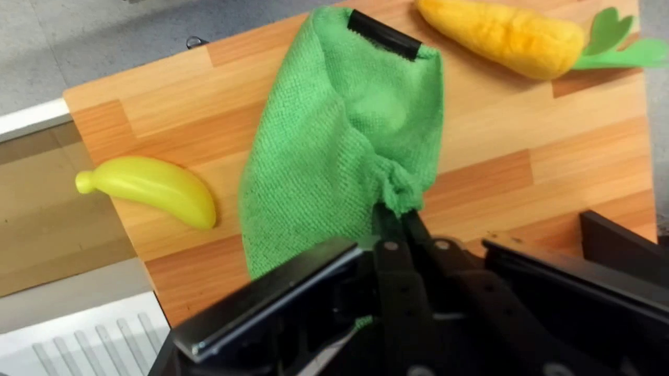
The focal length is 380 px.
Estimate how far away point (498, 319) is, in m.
0.085
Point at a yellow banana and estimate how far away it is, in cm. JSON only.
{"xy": [151, 188], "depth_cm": 26.4}
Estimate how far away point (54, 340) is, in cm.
32.4
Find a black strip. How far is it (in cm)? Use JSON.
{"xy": [383, 33], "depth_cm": 23.8}
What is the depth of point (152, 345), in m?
0.328
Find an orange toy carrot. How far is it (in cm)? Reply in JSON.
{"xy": [506, 36], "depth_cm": 23.4}
